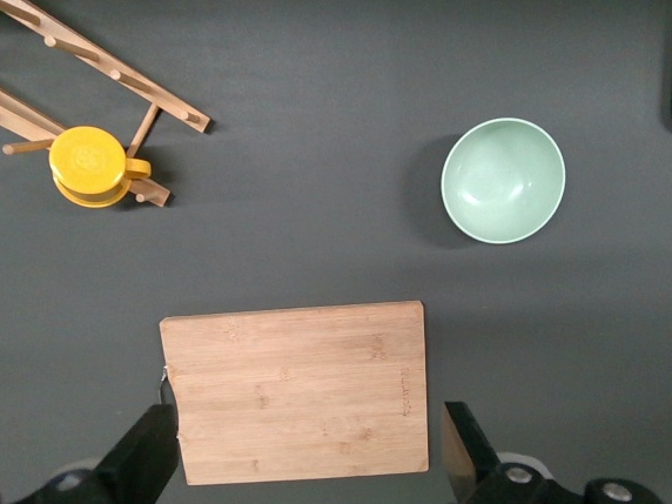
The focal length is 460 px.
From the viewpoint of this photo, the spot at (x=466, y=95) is 20.7 inches away.
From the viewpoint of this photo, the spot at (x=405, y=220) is 21.8 inches away.
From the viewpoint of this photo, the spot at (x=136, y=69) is 20.6 inches away.
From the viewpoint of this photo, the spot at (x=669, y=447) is 24.0 inches away.
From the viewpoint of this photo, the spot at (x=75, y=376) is 23.5 inches away.
